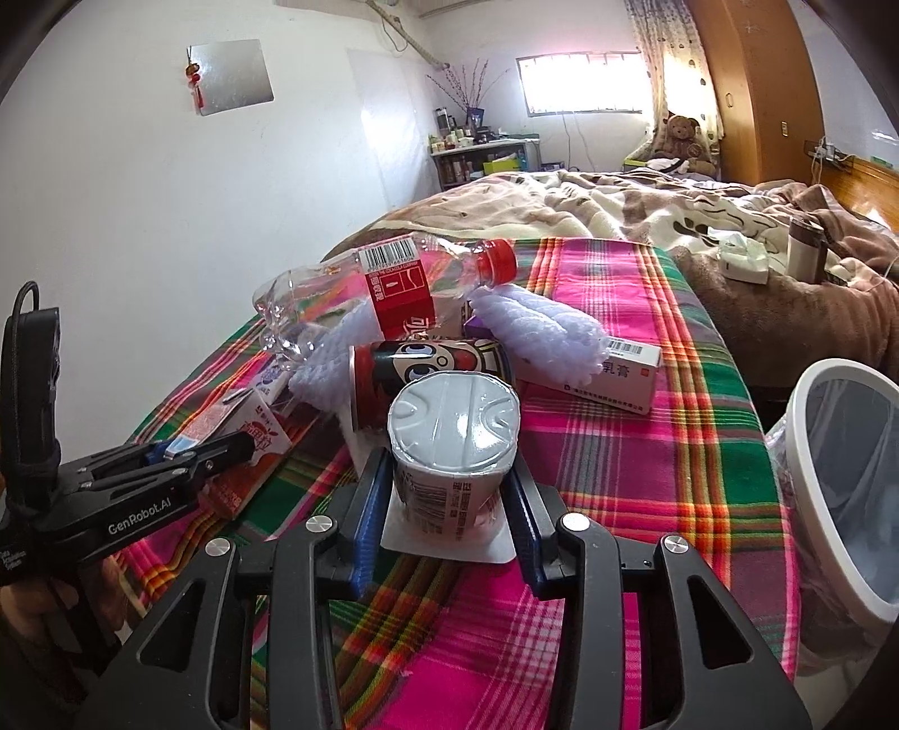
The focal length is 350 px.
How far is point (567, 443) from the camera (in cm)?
18.1
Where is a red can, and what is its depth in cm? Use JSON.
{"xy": [382, 368], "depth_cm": 16.7}
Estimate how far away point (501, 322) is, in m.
0.179
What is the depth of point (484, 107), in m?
2.119
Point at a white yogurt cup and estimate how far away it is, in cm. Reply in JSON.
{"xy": [454, 424], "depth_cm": 11.0}
